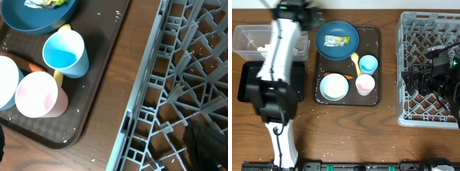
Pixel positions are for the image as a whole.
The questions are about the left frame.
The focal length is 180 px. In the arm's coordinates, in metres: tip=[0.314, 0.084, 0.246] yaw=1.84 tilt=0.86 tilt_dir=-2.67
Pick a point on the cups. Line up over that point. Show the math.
Cups: pixel (64, 53)
Spot straight below the gripper: (119, 144)
Offset right in the image ≈ -0.106 m
Offset up in the image ≈ 0.170 m
Image right, in the arm's axes = (cos(yaw), sin(yaw)) = (cos(1.84), sin(1.84)) = (-0.266, 0.964)
Image up, in the arm's axes = (-sin(yaw), cos(yaw)) = (-0.964, -0.266)
Move = offset right × image right + offset up × image up = -0.106 × (-0.266, 0.964) + 0.170 × (-0.964, -0.266) = (-0.136, -0.147) m
Target = tip + move = (0.314, 0.084) + (-0.136, -0.147) = (0.178, -0.063) m
Length of the move = √((-0.136)² + (-0.147)²) = 0.200 m
Lined up before moving (within 0.02 m)? 0.200 ≥ 0.02, so no
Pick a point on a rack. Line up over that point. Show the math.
Rack: pixel (206, 70)
Spot straight below the gripper: (119, 144)
Offset right in the image ≈ 0.155 m
Offset up in the image ≈ 0.126 m
Image right, in the arm's axes = (cos(yaw), sin(yaw)) = (cos(1.84), sin(1.84)) = (-0.266, 0.964)
Image up, in the arm's axes = (-sin(yaw), cos(yaw)) = (-0.964, -0.266)
Move = offset right × image right + offset up × image up = 0.155 × (-0.266, 0.964) + 0.126 × (-0.964, -0.266) = (-0.163, 0.116) m
Target = tip + move = (0.314, 0.084) + (-0.163, 0.116) = (0.151, 0.200) m
Length of the move = √((-0.163)² + 0.116²) = 0.200 m
Lined up before moving (within 0.02 m)? 0.200 ≥ 0.02, so no
